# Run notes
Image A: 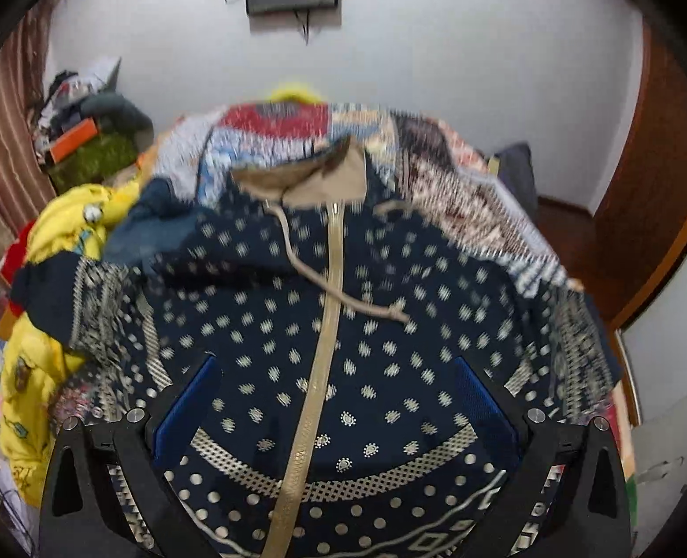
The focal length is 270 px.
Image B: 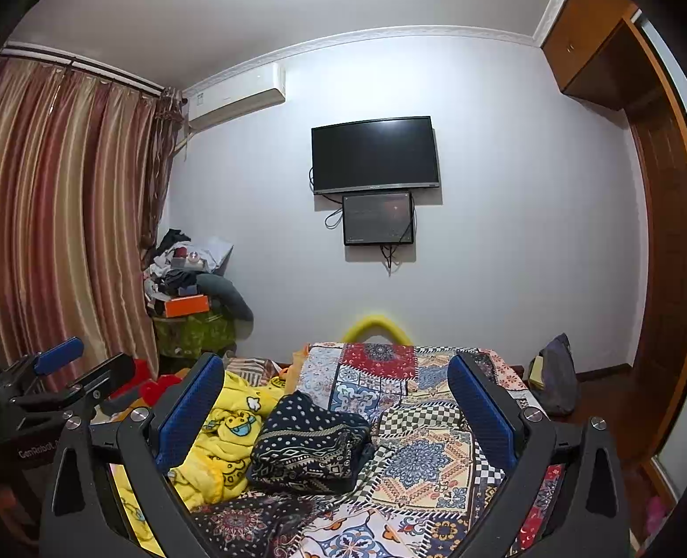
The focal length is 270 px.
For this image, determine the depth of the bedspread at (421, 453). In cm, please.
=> about 43.4 cm
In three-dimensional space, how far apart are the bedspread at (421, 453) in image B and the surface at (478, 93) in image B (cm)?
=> about 187.3 cm
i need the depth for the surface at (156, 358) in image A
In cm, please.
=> about 20.9 cm
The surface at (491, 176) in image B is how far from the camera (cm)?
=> about 134.2 cm
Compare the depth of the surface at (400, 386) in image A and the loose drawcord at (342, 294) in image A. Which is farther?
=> the loose drawcord at (342, 294) in image A
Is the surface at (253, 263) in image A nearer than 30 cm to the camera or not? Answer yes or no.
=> yes
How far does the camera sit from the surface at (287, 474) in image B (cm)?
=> about 38.1 cm
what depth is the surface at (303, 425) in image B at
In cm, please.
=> about 48.6 cm
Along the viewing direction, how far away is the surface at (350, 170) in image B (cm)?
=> about 147.2 cm
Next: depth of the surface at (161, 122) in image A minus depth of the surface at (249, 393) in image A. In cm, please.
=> about 88.9 cm
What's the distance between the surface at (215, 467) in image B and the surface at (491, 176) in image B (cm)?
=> about 176.6 cm
